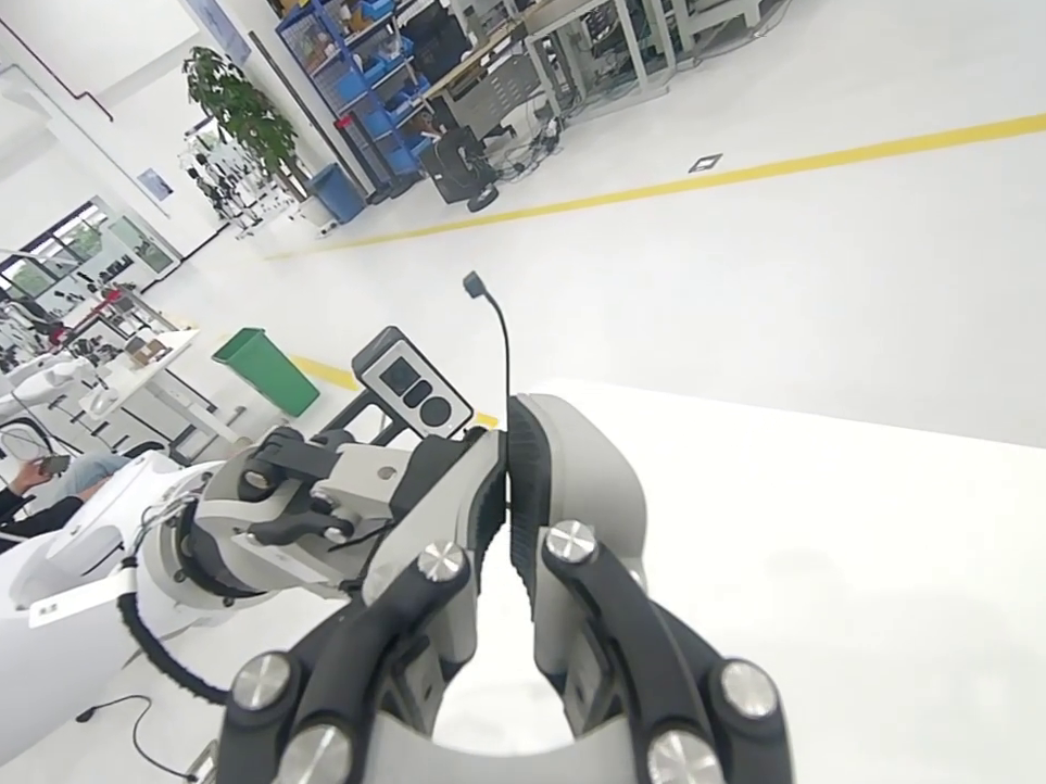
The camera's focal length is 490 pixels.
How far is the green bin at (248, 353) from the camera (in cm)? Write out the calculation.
Real span ~ 48.9 cm
Edges: (232, 338), (304, 410)
Span in pixels = sqrt((304 - 232)**2 + (410 - 338)**2) = 102 px
Depth = focal length * real span / span in pixels = 490 * 48.9 / 102 = 234.9 cm
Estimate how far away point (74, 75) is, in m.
4.937
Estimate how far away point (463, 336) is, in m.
2.298
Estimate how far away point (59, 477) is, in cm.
191.4
